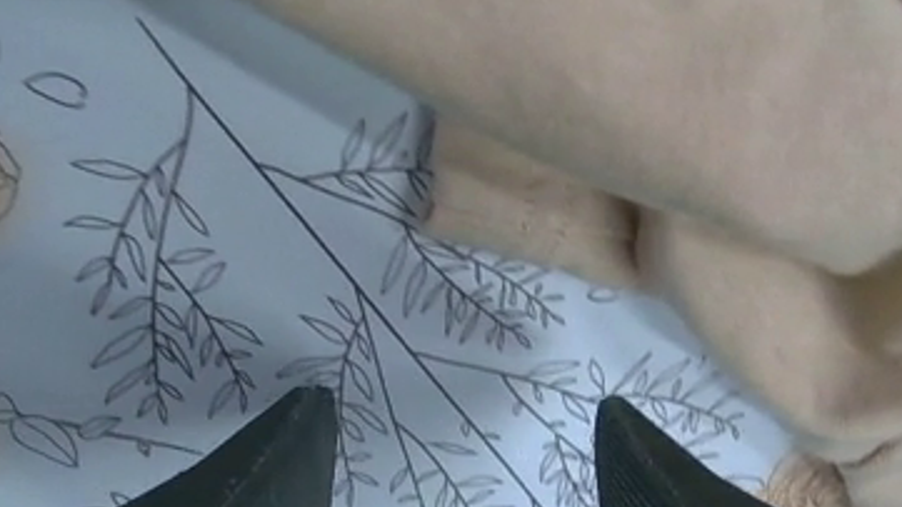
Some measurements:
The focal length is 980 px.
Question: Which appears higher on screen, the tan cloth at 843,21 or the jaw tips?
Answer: the tan cloth at 843,21

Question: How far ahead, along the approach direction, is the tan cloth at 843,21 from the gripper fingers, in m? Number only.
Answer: 0.017

